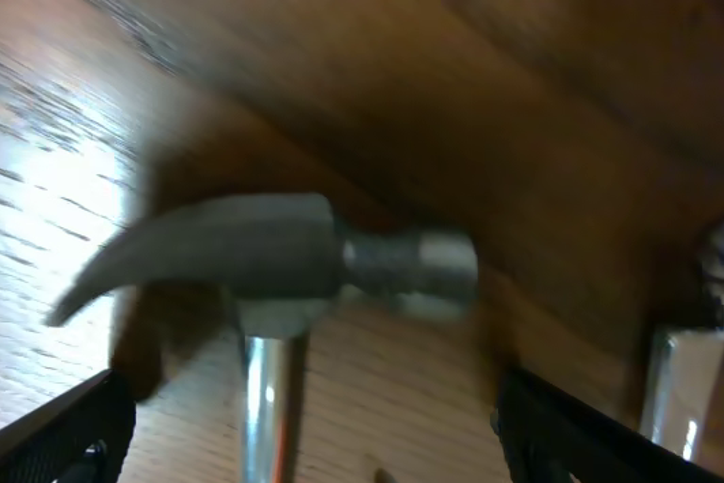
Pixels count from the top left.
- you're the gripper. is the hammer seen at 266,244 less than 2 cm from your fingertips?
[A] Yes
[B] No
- B
